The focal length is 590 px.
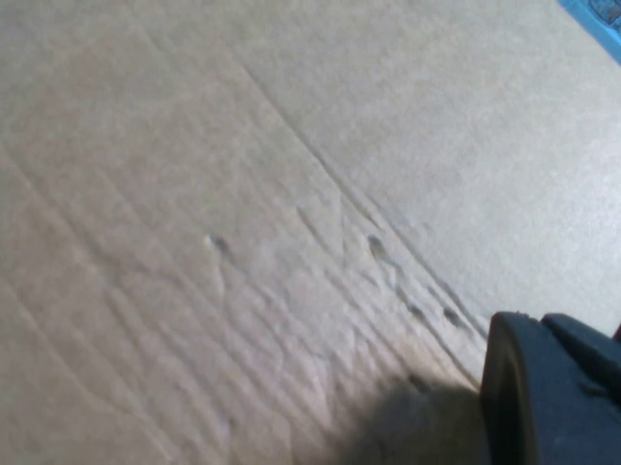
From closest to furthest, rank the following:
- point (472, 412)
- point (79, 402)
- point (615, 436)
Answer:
point (615, 436)
point (79, 402)
point (472, 412)

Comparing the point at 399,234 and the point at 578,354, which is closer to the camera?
the point at 578,354

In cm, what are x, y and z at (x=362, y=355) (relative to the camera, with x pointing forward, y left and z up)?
(14.2, -1.4, -2.8)

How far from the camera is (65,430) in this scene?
10.5cm

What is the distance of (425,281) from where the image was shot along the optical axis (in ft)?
0.54

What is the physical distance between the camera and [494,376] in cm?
11.1

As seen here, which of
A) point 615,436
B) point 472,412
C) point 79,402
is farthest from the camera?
point 472,412

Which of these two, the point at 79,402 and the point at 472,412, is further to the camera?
the point at 472,412

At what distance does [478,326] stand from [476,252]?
0.083 feet

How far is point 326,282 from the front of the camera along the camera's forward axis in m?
0.15

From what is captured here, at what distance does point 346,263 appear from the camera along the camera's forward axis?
0.15 m

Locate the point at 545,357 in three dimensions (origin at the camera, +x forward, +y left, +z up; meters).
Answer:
(0.099, -0.040, -0.020)

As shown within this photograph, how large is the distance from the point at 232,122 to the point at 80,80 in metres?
0.04

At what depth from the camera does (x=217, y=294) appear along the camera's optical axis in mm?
131

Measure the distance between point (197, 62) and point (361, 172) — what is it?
0.06 m

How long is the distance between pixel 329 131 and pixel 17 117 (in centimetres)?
8.3

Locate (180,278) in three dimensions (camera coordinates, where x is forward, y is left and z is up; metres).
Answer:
(0.129, 0.027, -0.008)

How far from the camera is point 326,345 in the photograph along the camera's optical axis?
0.14m

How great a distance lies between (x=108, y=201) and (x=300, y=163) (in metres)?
0.05

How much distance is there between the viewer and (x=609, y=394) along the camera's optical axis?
3.46 inches

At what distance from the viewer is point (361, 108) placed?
0.18m

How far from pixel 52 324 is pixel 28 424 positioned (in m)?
0.02
